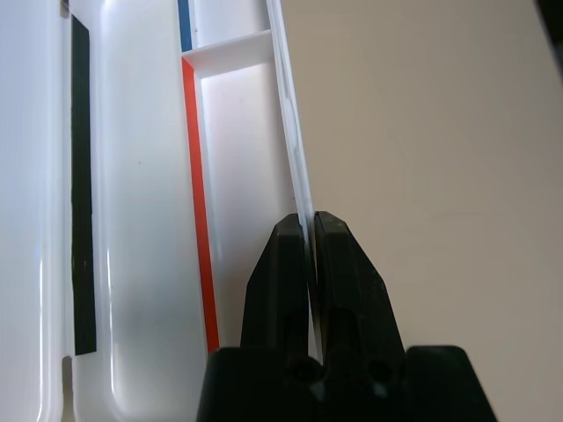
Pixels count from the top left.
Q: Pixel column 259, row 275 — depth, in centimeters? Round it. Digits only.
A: 9
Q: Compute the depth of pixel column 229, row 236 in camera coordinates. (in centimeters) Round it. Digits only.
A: 14
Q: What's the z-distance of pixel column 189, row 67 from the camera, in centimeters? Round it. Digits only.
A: 16
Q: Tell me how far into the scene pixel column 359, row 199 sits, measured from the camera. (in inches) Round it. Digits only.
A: 6
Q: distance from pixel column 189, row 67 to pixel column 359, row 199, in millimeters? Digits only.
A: 99
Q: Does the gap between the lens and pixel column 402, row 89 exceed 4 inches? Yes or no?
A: Yes.
